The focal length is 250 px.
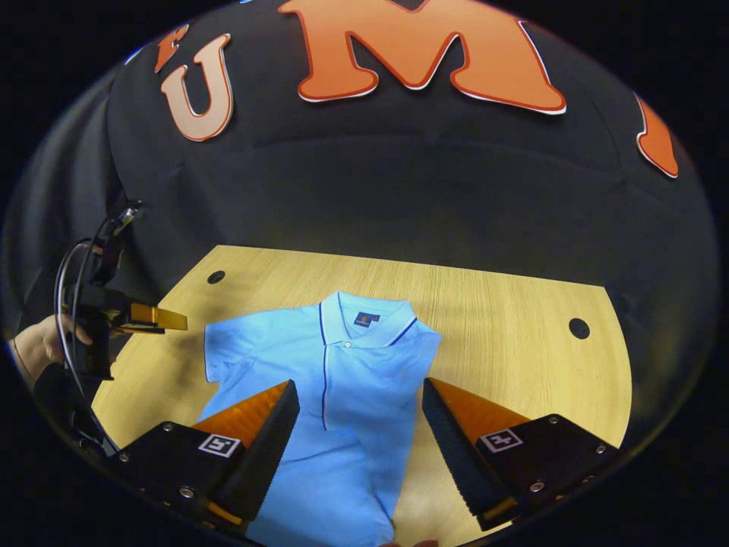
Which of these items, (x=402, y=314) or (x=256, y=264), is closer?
(x=402, y=314)

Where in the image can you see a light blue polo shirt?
(352, 365)

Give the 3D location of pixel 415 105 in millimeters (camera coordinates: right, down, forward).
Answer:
(75, -269, 261)

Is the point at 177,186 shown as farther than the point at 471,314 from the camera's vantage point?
Yes

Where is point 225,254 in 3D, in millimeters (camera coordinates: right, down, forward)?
(-421, -69, 651)

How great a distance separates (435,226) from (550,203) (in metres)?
0.226

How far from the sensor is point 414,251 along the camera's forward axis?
507 millimetres

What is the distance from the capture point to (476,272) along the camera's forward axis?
19.61 inches

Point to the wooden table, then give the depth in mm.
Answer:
(511, 318), 390 mm

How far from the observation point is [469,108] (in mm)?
238

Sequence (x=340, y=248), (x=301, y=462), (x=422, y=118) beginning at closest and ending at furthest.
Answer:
1. (x=301, y=462)
2. (x=422, y=118)
3. (x=340, y=248)

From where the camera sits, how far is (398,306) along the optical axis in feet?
1.419

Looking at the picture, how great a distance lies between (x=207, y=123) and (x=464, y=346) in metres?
0.715

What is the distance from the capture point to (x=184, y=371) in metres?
0.328

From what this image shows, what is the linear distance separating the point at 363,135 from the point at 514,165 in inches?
9.45

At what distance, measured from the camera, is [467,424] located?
8.4 cm

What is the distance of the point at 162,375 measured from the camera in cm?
31.4

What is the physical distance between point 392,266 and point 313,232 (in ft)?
0.653

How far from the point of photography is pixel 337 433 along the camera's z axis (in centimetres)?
25.1
